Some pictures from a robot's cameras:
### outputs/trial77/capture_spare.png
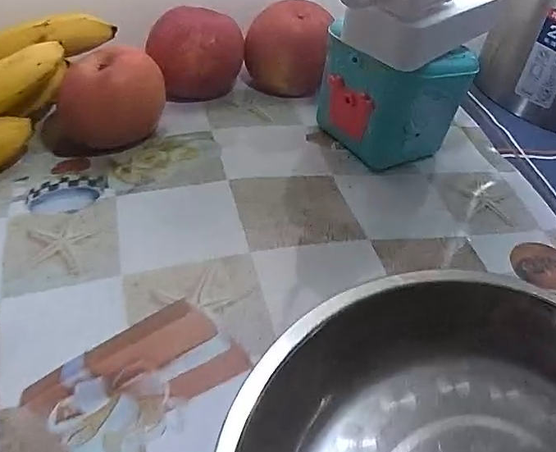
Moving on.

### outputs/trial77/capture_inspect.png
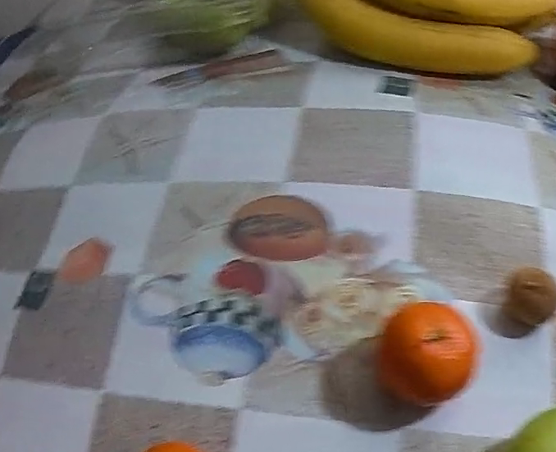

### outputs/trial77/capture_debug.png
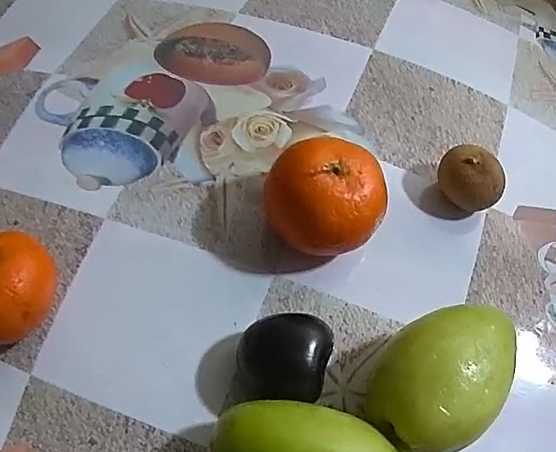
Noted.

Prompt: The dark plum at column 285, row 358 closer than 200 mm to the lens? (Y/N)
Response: Y

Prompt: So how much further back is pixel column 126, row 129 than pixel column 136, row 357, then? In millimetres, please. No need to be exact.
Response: approximately 44 mm

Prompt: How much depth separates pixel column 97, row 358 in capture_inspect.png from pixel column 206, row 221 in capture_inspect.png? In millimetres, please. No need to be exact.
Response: approximately 39 mm

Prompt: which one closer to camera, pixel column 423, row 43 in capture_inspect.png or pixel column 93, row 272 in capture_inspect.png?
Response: pixel column 93, row 272 in capture_inspect.png

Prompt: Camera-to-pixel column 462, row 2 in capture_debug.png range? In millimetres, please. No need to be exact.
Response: approximately 254 mm

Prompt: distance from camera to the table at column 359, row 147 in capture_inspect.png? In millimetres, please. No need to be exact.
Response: approximately 277 mm

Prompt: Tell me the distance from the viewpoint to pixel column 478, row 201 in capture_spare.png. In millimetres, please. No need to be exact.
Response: approximately 323 mm

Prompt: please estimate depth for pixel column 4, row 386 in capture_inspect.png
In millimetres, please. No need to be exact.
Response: approximately 221 mm

